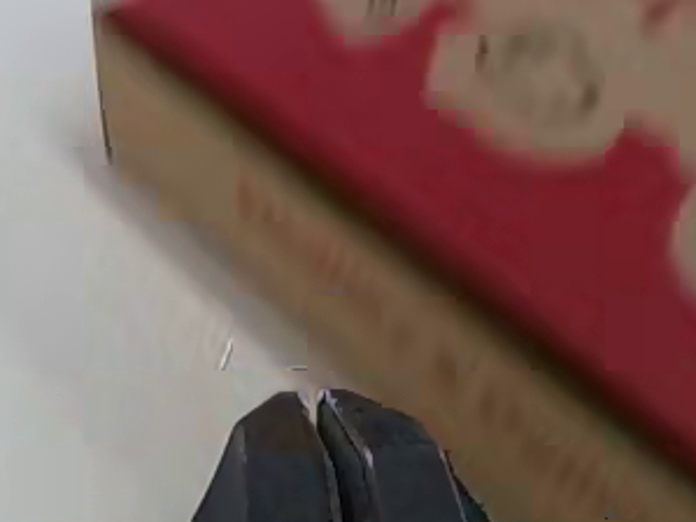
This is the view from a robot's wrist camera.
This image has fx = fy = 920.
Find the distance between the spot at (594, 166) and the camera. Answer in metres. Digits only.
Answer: 0.151
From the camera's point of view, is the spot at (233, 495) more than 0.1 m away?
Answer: No
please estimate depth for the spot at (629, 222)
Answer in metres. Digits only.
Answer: 0.146
